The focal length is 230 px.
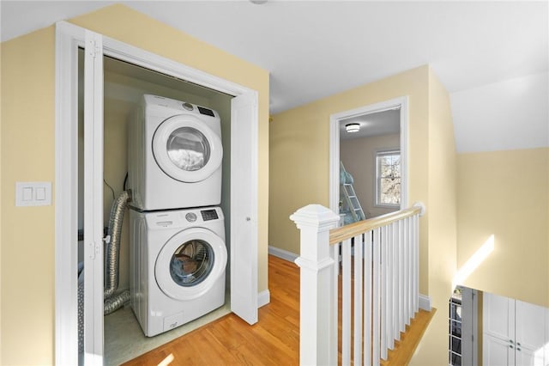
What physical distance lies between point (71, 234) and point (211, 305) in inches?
49.6

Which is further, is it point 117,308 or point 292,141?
point 292,141

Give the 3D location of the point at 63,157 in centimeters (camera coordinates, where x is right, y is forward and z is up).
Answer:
(-103, 111, 12)

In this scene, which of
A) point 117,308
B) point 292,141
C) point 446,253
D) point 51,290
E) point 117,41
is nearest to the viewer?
point 51,290

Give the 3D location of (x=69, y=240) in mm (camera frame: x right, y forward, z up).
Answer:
(-1021, 1130, -288)

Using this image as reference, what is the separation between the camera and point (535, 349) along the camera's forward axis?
3.22 meters

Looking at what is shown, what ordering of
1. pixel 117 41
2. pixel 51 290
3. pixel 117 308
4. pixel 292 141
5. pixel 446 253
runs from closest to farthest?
pixel 51 290
pixel 117 41
pixel 117 308
pixel 446 253
pixel 292 141

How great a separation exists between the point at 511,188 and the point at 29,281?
4.34m

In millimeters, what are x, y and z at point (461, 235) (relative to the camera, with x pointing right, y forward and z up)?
(2475, 3016, -700)

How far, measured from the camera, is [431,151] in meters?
2.15

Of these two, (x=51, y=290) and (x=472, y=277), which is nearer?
(x=51, y=290)

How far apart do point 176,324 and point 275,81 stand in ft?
8.09

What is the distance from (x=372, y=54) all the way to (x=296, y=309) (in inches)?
94.4

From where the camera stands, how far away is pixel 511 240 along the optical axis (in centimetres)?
272

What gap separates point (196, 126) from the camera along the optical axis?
6.25 ft

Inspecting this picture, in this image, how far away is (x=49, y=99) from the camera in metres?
1.09

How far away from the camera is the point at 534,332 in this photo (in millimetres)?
3209

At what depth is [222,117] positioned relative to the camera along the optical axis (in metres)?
2.58

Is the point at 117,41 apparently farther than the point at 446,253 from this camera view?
No

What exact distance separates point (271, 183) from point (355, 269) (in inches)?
107

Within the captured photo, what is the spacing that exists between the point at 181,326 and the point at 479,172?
3.78m

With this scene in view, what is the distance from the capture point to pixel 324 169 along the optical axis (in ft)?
9.86

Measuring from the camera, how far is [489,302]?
3.64 meters
